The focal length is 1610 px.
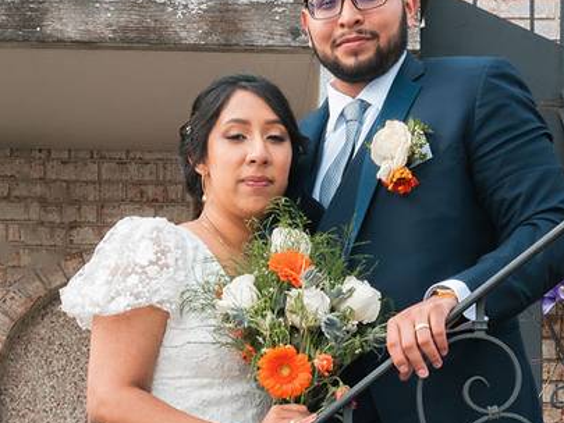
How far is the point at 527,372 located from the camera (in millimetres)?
3072

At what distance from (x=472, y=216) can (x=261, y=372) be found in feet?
1.80

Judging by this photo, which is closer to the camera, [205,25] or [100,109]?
[205,25]

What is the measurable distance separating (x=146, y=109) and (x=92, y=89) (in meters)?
0.30

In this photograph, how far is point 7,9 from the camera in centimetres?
522

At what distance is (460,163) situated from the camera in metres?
3.09

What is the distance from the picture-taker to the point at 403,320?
282cm

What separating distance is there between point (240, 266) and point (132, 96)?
298 centimetres

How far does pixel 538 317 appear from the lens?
4845mm

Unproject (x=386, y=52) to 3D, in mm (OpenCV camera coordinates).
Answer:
(204, -310, 3155)

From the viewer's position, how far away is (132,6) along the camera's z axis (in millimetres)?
5223

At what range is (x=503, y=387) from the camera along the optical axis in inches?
121

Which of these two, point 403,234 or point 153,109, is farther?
point 153,109

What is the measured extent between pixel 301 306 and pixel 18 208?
4.02 metres

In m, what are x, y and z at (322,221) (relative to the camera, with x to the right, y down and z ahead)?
(0.08, 0.02, 3.15)

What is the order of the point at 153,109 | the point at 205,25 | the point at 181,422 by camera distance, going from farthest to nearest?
the point at 153,109, the point at 205,25, the point at 181,422

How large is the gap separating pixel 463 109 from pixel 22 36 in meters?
2.43

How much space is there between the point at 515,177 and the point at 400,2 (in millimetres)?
418

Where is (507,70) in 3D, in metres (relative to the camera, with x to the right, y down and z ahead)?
(0.44, -0.27, 3.15)

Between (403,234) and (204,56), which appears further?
(204,56)

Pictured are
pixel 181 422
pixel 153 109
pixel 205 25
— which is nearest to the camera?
pixel 181 422

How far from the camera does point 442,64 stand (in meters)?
3.21

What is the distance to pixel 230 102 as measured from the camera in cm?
320
